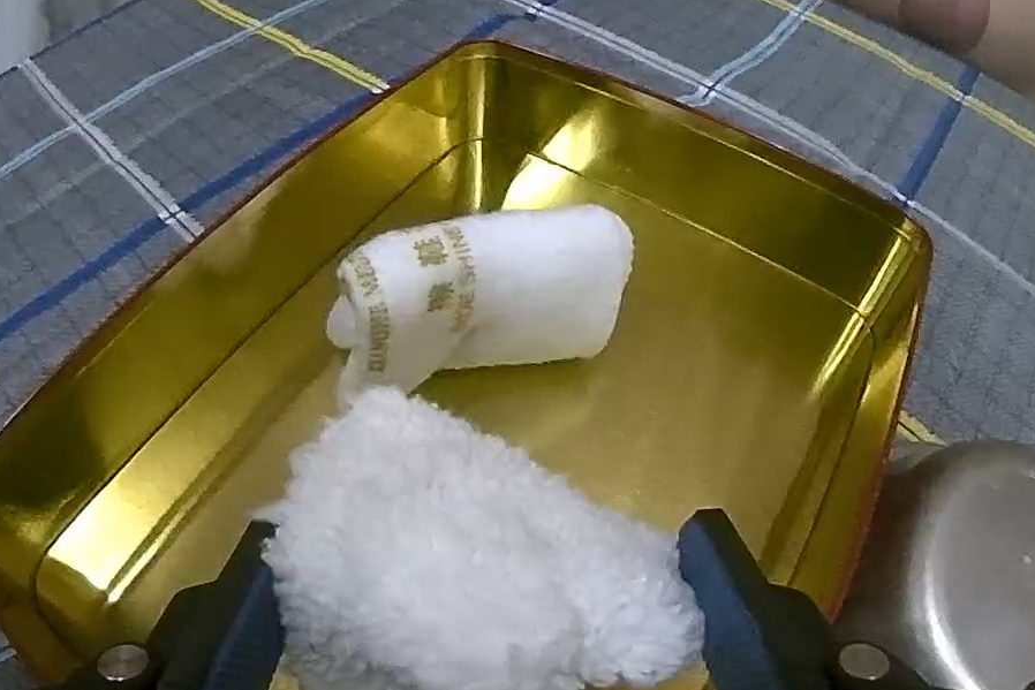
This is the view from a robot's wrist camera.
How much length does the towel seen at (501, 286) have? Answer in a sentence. The maximum extent of the towel seen at (501, 286) is roughly 0.082 m.
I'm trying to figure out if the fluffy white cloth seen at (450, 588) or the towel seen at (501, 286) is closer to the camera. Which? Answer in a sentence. Depth-wise, of the fluffy white cloth seen at (450, 588) and the towel seen at (501, 286), the nearer is the fluffy white cloth.
